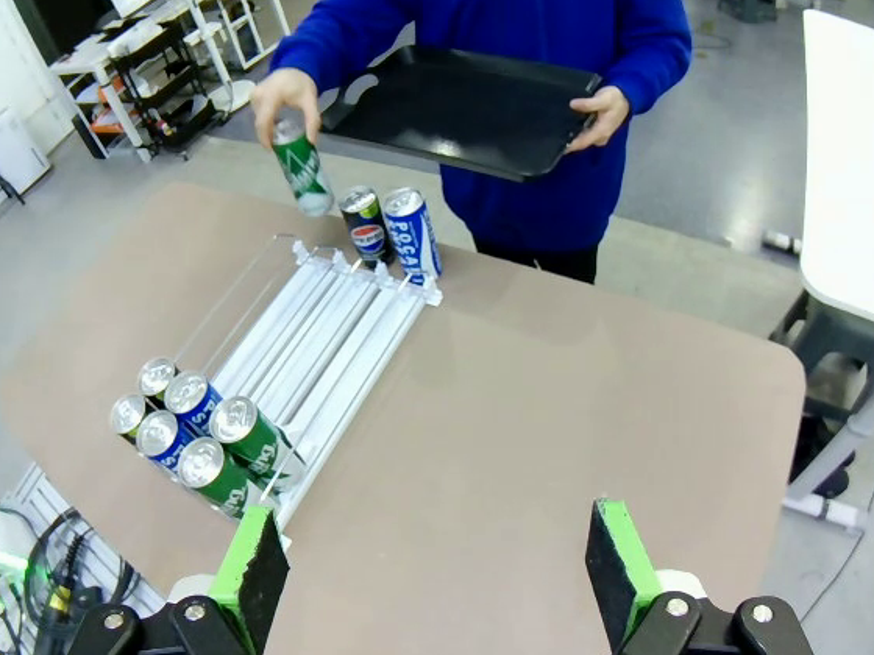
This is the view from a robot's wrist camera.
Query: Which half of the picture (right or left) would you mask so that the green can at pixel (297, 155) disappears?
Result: left
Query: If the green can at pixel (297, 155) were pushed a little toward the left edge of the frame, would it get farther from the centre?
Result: yes
